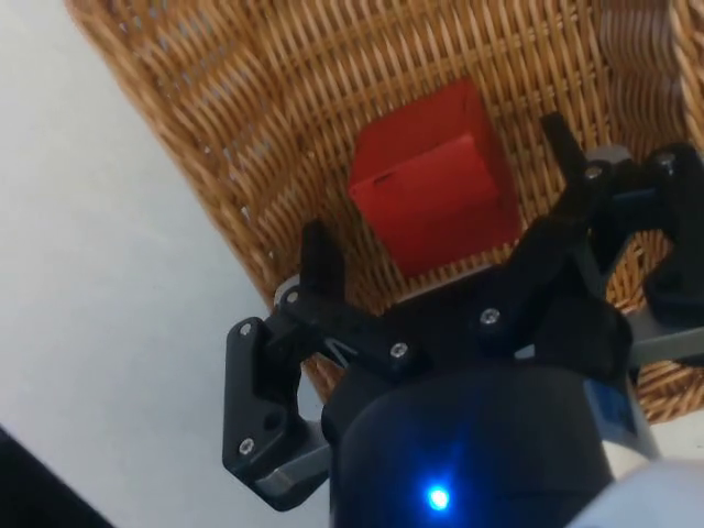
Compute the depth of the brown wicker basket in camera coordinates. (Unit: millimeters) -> 279 millimeters.
